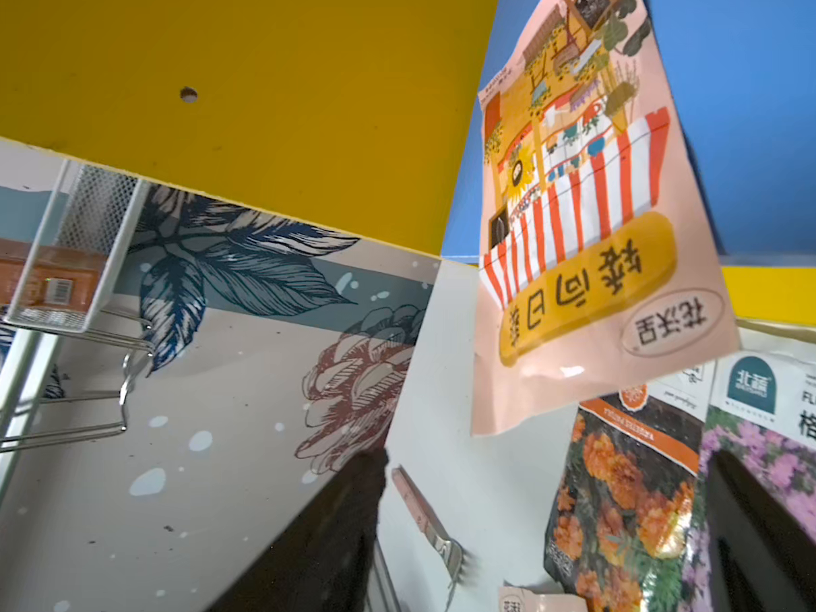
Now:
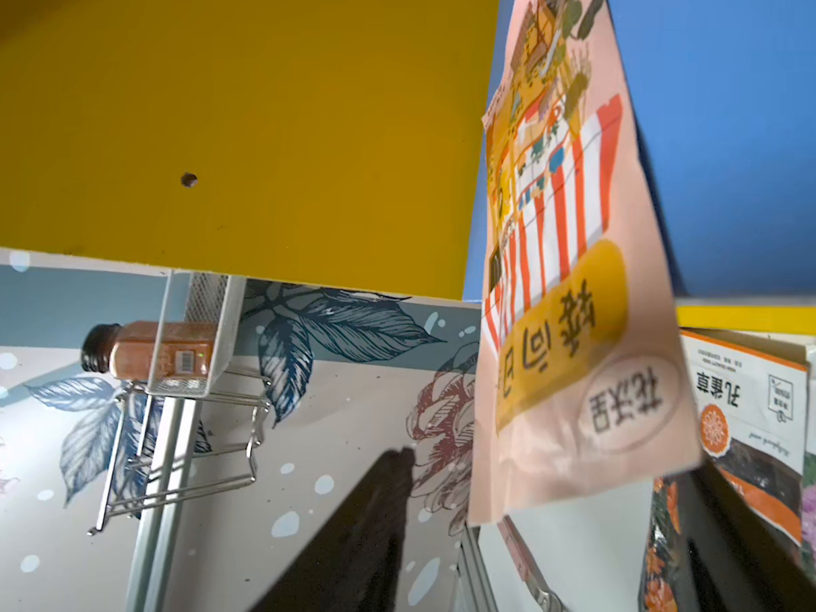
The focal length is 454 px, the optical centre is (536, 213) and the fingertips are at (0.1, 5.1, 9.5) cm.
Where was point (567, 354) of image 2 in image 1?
[609, 292]
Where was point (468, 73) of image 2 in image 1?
[464, 48]
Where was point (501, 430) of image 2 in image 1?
[523, 355]
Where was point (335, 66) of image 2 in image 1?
[345, 13]
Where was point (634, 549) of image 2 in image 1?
[547, 493]
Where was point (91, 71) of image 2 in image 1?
out of view
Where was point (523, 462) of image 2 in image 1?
[554, 373]
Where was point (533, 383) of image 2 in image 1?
[569, 315]
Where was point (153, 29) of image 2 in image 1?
out of view
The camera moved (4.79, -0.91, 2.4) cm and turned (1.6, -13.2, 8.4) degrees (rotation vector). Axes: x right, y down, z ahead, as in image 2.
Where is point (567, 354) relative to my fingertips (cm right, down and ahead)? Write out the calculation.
Match in image 1: (609, 292)
Lens distortion: small
Corrected for the turn = (609, 292) rotated by (-1.6, 13.2, -8.4) degrees = (736, 291)
Parallax in x = 736 − 567 = 169 px
Pixels from centre = 736 − 536 = 200 px
Depth = (focal length × move right − pixels from centre × move ahead) / parallax = (454 × 4.79 − 200 × 2.4) / 169 = (2174.66 − 480) / 169 = 1694.66 / 169 = 10.0 cm
Right of the camera ≈ 0.7 cm
Down from the camera ≈ 2.9 cm
Offset = (right, down, depth) − fingertips = (0.7, 2.9, 10.0) − (0.1, 5.1, 9.5) = (0.6, -2.2, 0.5) cm
If I closed now, would that point be between the fingertips? maybe
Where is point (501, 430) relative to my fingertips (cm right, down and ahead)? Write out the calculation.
Match in image 1: (523, 355)
Lens distortion: small
Corrected for the turn = (523, 355) rotated by (-1.6, 13.2, -8.4) degrees = (652, 365)
Parallax in x = 652 − 501 = 151 px
Pixels from centre = 652 − 536 = 116 px
Depth = (focal length × move right − pixels from centre × move ahead) / parallax = (454 × 4.79 − 116 × 2.4) / 151 = (2174.66 − 278.4) / 151 = 1896.26 / 151 = 12.6 cm
Right of the camera ≈ -1.0 cm
Down from the camera ≈ 5.6 cm
Offset = (right, down, depth) − fingertips = (-1.0, 5.6, 12.6) − (0.1, 5.1, 9.5) = (-1.1, 0.5, 3.1) cm
If I closed now, would that point be between the fingertips? no
